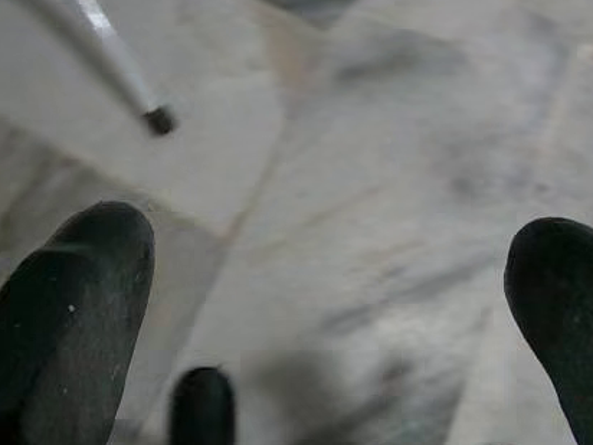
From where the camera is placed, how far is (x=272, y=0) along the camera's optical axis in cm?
76.9

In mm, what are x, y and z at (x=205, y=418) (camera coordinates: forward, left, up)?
(620, 96, -205)

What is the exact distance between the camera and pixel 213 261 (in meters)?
0.67

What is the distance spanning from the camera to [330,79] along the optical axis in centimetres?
74.4

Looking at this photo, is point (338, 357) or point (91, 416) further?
point (338, 357)

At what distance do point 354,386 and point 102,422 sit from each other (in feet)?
2.01

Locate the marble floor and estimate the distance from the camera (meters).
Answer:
[431,131], 0.747 meters

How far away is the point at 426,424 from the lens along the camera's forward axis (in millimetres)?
672

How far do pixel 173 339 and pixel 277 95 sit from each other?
318 mm

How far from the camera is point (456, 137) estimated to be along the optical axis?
2.465ft

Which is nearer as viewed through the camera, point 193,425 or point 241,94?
point 193,425

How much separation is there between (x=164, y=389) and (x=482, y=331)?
373 millimetres

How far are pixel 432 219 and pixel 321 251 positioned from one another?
14.5cm

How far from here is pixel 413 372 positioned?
681mm

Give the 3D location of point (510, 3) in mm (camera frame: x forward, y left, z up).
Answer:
(812, -305, 312)

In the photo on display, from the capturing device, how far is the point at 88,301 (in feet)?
0.23

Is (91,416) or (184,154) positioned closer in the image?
(91,416)

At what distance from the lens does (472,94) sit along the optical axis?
2.540 ft
